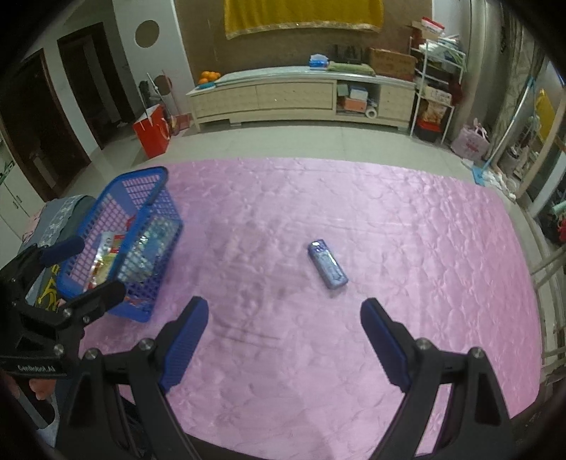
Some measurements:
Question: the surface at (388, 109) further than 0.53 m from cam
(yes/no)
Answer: Yes.

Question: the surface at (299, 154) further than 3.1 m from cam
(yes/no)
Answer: No.

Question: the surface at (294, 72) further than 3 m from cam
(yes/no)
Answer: No.

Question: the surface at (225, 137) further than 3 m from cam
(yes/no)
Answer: No.

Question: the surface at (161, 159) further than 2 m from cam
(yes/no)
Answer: No.

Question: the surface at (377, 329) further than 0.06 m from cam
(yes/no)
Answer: Yes.

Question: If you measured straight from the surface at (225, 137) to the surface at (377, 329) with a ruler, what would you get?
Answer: 1.67 m.

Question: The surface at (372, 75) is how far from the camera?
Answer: 1.06 m.

